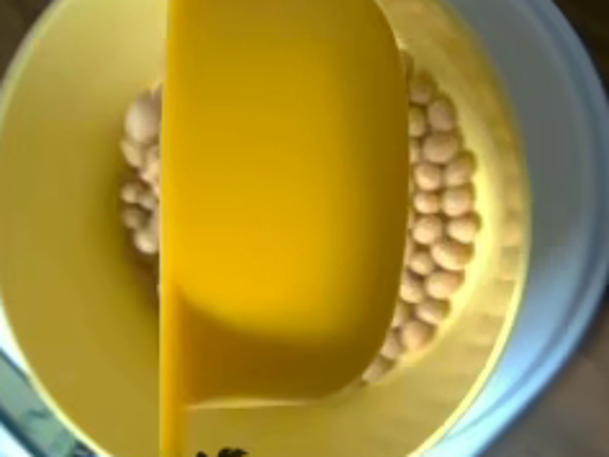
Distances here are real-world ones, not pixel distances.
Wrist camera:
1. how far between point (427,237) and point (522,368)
~3.9 centimetres
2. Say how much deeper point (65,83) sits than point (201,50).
About 9.4 centimetres further away.
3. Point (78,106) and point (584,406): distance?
They're about 15.1 centimetres apart.
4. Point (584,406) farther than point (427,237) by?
It's 4.3 centimetres farther away.
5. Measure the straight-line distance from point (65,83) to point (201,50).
Around 10.5 centimetres, point to point.
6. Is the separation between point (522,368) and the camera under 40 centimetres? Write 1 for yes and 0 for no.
1
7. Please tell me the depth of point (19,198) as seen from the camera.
Roughly 19.3 centimetres.
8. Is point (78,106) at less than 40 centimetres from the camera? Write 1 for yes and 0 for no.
1
